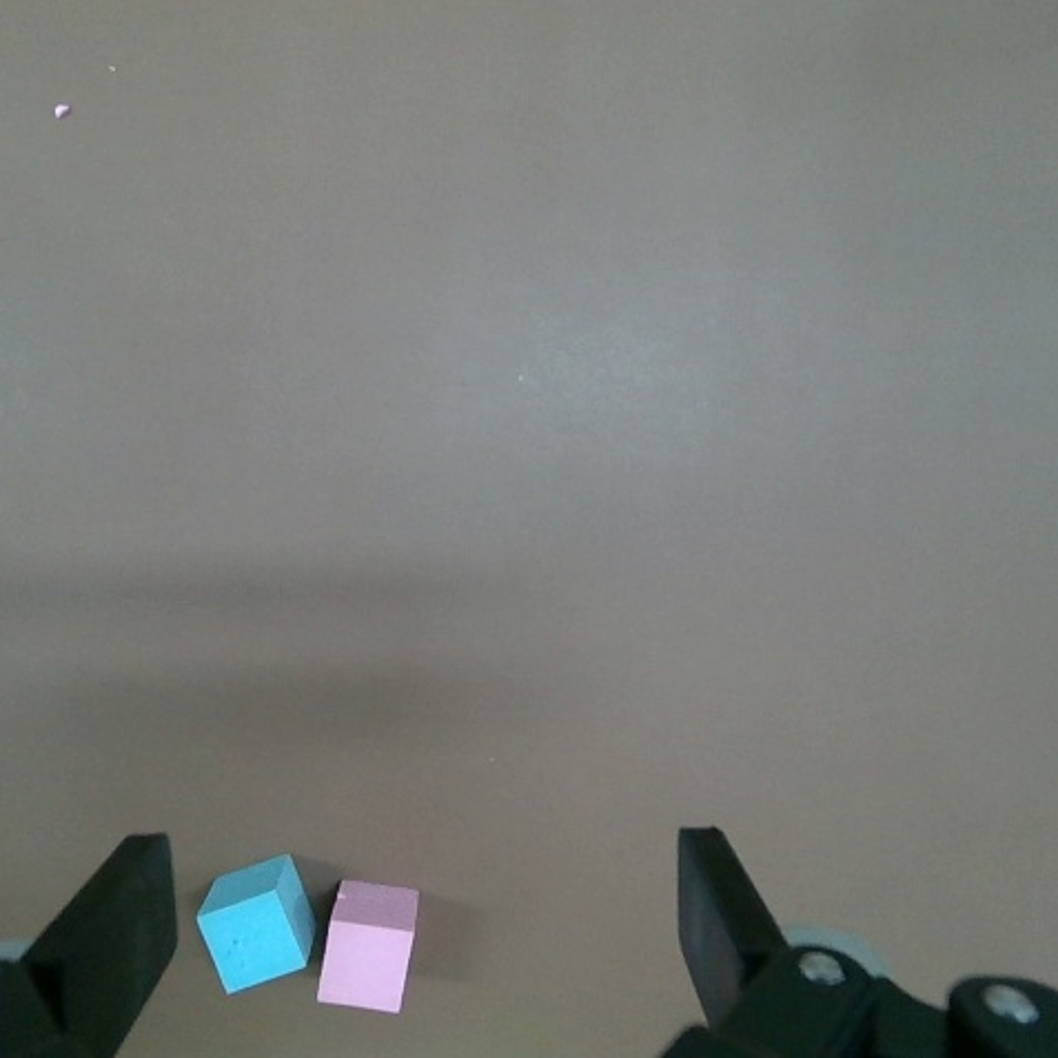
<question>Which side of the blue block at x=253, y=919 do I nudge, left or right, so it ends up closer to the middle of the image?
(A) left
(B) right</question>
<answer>(A) left</answer>
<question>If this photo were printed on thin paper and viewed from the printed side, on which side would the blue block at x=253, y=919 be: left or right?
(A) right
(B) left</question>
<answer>(B) left</answer>
